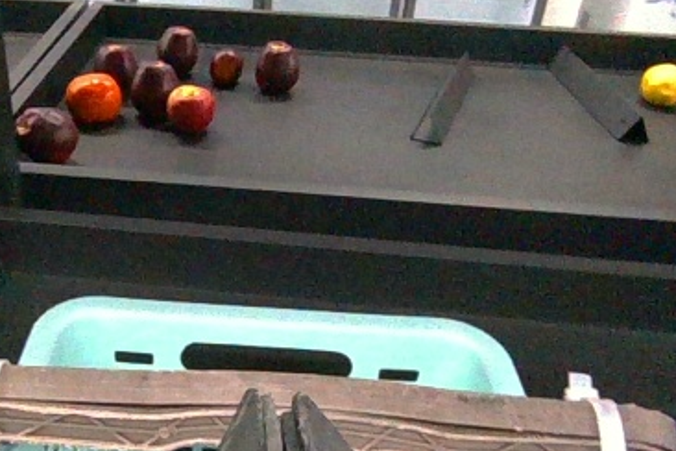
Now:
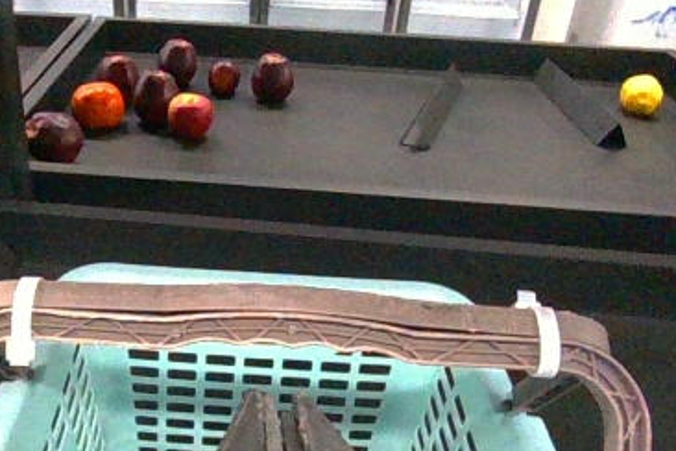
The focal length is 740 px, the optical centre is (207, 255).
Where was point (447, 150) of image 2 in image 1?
[461, 146]
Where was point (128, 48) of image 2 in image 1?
[127, 35]
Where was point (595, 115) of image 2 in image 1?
[615, 107]
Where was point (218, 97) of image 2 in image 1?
[220, 87]
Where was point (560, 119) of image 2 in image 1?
[578, 111]
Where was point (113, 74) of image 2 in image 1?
[110, 64]
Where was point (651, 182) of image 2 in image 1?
[675, 180]
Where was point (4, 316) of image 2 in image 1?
out of view
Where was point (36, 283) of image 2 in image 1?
out of view
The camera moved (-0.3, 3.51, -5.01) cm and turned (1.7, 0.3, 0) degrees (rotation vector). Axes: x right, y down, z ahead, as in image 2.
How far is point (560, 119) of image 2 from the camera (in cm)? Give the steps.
In image 1: (578, 111)
Lens distortion: small
Without the rotation = (578, 111) rotated by (-1.7, -0.3, 0) degrees = (571, 134)
Parallax in y = 134 − 119 = 15 px
Pixels from centre = 134 − 255 = -121 px
Depth = (focal length × move down − pixels from centre × move ahead) / parallax = (740 × 3.51 − (-121) × (-5.01)) / 15 = (2597.4 − 606.21) / 15 = 1991.19 / 15 = 132.7 cm
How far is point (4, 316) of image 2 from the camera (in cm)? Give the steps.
In image 1: out of view, so can't triangulate
Depth by eye ≈ 29.7 cm
